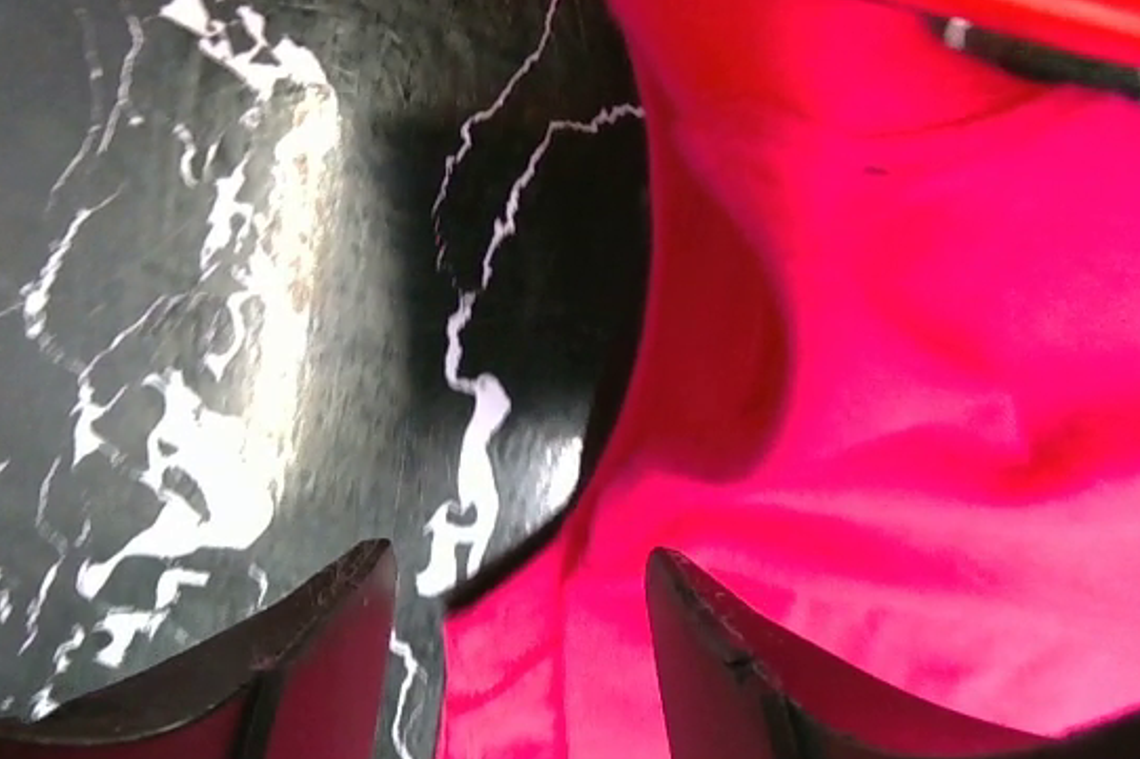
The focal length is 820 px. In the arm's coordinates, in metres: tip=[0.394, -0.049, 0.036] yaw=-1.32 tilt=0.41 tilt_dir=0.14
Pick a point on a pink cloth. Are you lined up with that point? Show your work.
Pink cloth: at (913, 413)
Spot straight below the gripper: (516, 503)
Offset right in the picture ≈ 0.075 m
Offset up in the picture ≈ 0.024 m
Picture right, in the arm's axes = (cos(yaw), sin(yaw)) = (cos(-1.32), sin(-1.32)) = (0.248, -0.969)
Picture up, in the arm's axes = (-sin(yaw), cos(yaw)) = (0.969, 0.248)
Move = offset right × picture right + offset up × picture up = 0.075 × (0.248, -0.969) + 0.024 × (0.969, 0.248) = (0.042, -0.067) m
New position = tip + move = (0.394, -0.049) + (0.042, -0.067) = (0.436, -0.116) m
Distance to move = √(0.042² + (-0.067)²) = 0.079 m
Lined up (within 0.02 m)? 0.079 ≥ 0.02, so no
